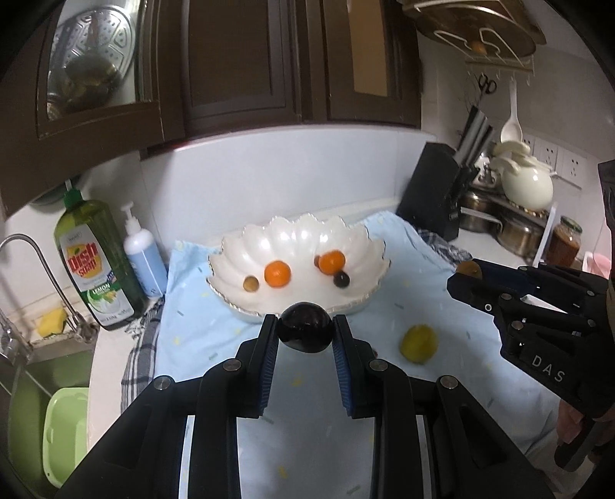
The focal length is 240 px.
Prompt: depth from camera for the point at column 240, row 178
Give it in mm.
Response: 419 millimeters

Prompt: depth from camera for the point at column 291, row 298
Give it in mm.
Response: 370 millimeters

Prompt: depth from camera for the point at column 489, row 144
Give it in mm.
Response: 433 millimeters

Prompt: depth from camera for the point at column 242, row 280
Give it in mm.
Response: 399 millimeters

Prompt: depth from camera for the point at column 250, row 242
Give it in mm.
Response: 449 millimeters

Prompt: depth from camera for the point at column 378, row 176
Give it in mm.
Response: 562 millimeters

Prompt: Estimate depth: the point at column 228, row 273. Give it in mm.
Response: 385 millimeters

